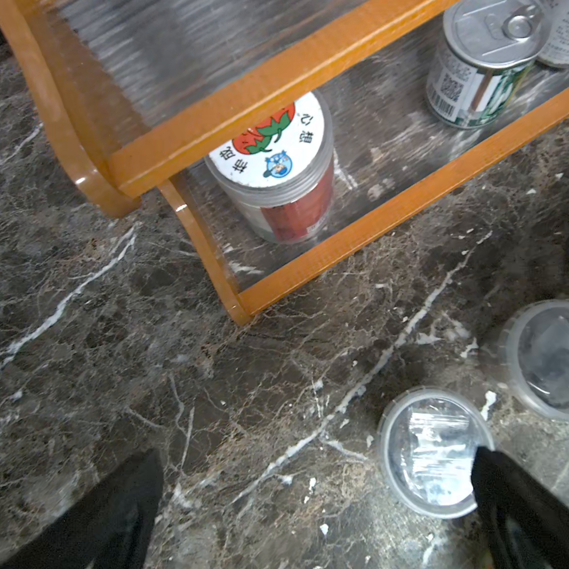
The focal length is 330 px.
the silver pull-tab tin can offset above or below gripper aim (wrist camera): up: 13 cm
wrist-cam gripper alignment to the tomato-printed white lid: left: 3 cm; up: 6 cm
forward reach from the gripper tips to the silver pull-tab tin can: 22 cm
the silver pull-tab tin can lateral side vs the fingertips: right
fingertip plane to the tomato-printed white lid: 14 cm
